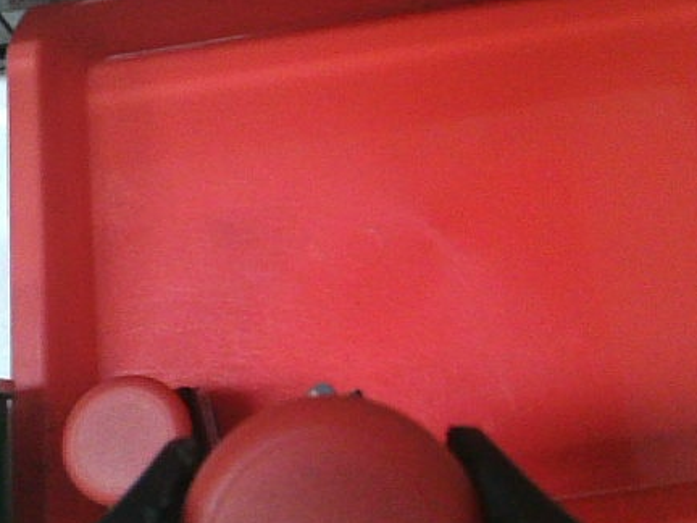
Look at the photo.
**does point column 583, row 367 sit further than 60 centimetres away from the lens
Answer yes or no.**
No

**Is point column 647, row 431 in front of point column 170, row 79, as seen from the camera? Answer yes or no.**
Yes

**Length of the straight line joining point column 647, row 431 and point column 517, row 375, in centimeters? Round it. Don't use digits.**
Five centimetres

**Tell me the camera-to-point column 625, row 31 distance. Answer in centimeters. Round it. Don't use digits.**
Thirty-five centimetres

